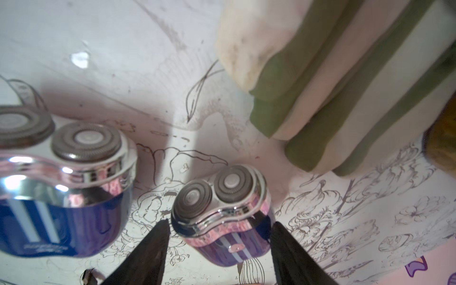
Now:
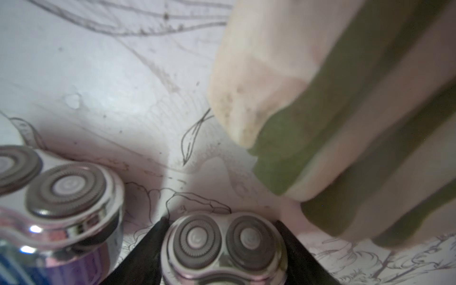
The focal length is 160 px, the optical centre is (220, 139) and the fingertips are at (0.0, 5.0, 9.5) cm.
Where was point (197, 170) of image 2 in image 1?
[200, 126]
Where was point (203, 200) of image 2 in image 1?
[204, 156]
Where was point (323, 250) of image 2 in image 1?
[300, 193]
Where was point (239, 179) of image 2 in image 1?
[235, 133]
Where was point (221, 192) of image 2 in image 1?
[220, 147]
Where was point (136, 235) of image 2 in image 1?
[140, 201]
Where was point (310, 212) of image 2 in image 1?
[291, 152]
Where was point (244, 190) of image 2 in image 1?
[239, 143]
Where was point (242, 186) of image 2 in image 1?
[238, 139]
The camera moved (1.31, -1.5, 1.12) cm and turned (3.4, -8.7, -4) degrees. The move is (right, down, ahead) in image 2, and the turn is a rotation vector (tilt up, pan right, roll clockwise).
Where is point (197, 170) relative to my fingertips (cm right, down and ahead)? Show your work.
In image 1: (200, 126)
Lens distortion: small, but non-square pixels can throw off triangulation
Depth ≈ 7.5 cm
Right of the camera ≈ -1.1 cm
Down from the camera ≈ 1.3 cm
From the fingertips = (right, down, depth) - fingertips = (-1.1, 1.3, 7.5) - (0.0, 5.0, 9.5) = (-1.1, -3.7, -2.0) cm
If I closed now, would that point be between the fingertips? no
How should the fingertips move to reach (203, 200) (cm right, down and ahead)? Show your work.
In image 1: (204, 156)
Lens distortion: small, but non-square pixels can throw off triangulation
Depth ≈ 8.5 cm
Right of the camera ≈ -0.9 cm
Down from the camera ≈ 3.0 cm
From the fingertips = (right, down, depth) - fingertips = (-0.9, 3.0, 8.5) - (0.0, 5.0, 9.5) = (-0.9, -2.0, -1.0) cm
If I closed now, would that point be between the fingertips? no
